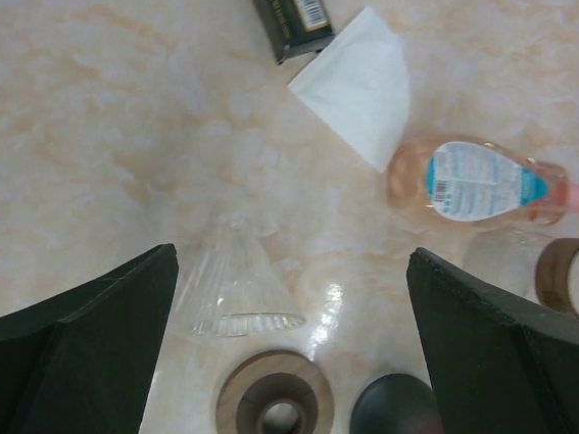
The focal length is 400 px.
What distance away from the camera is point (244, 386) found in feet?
1.064

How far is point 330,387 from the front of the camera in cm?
34.9

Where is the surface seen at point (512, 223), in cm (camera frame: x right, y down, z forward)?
(20.8, 0.6, 37.2)

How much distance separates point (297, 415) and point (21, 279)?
0.240 meters

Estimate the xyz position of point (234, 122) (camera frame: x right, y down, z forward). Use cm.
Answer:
(-4.8, -8.2, 34.1)

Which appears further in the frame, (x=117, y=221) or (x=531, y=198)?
(x=531, y=198)

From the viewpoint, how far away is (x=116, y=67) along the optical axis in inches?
12.50

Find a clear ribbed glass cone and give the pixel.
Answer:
(236, 288)

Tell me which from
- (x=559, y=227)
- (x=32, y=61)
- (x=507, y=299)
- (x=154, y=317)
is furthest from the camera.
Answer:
(x=559, y=227)

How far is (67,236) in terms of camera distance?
12.02 inches

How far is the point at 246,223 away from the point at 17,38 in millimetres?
228

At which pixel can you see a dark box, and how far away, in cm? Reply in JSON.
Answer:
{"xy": [287, 2], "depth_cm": 31.3}

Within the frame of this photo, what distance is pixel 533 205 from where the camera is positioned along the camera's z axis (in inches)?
14.23

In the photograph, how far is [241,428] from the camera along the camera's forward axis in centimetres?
32.0

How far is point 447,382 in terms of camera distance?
111 mm

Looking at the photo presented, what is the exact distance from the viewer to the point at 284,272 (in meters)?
0.349

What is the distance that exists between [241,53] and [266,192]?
0.123 meters

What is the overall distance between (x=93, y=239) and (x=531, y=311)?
0.304 m

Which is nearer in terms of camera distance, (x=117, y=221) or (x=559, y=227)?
(x=117, y=221)
